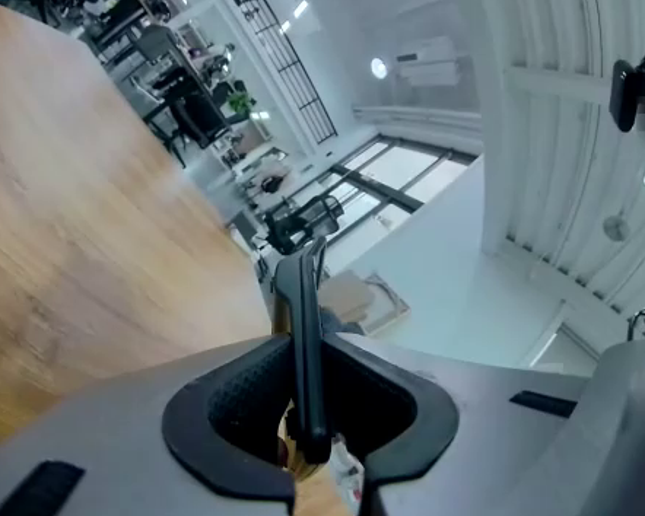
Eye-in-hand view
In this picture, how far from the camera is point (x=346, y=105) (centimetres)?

603.8 centimetres

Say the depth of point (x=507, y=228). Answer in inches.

88.8 inches

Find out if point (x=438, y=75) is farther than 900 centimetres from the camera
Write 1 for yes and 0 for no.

0

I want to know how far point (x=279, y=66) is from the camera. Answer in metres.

4.629 metres

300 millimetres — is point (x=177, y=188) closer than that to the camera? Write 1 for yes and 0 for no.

0

